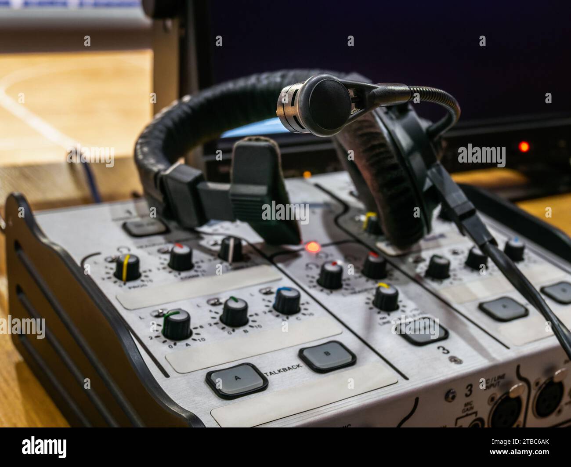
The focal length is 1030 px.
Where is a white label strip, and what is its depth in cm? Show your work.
Pixel: (302, 396)
Opposite edges: (215, 419), (392, 373)
Apparent span = √((392 − 215)² + (419 − 373)²) = 183 px
Actual span ≈ 9.8 cm
Depth = focal length × actual span / apparent span = 1030 × 9.8 / 183 = 55.2 cm
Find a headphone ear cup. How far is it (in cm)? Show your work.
Pixel: (384, 179)
Opposite edges: (357, 120), (413, 242)
Apparent span = √((413 − 357)² + (242 − 120)²) = 134 px
Actual span ≈ 8.6 cm
Depth = focal length × actual span / apparent span = 1030 × 8.6 / 134 = 66.1 cm
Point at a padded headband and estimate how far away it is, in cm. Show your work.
Pixel: (207, 121)
Opposite edges: (136, 164), (344, 73)
Apparent span = √((344 − 136)² + (164 − 73)²) = 227 px
Actual span ≈ 16.3 cm
Depth = focal length × actual span / apparent span = 1030 × 16.3 / 227 = 74.0 cm
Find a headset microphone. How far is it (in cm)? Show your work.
Pixel: (333, 103)
Opposite edges: (277, 112), (409, 91)
Apparent span = √((409 − 277)² + (112 − 91)²) = 134 px
Actual span ≈ 6.8 cm
Depth = focal length × actual span / apparent span = 1030 × 6.8 / 134 = 52.3 cm
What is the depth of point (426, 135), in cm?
65.8
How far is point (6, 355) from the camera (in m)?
0.734
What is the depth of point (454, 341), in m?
0.609
